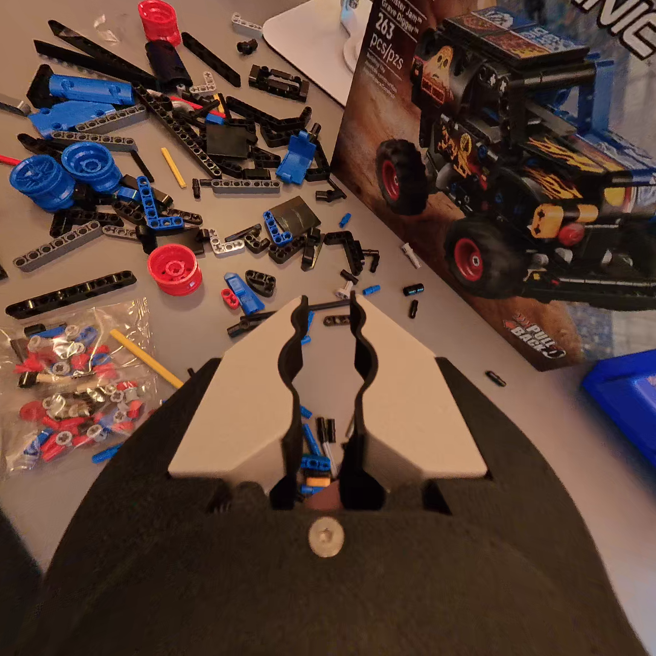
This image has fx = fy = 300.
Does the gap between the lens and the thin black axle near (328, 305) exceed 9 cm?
Yes.
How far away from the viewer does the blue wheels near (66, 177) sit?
20.9 cm.
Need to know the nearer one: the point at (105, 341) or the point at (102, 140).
The point at (105, 341).
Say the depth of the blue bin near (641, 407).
21.4 cm.
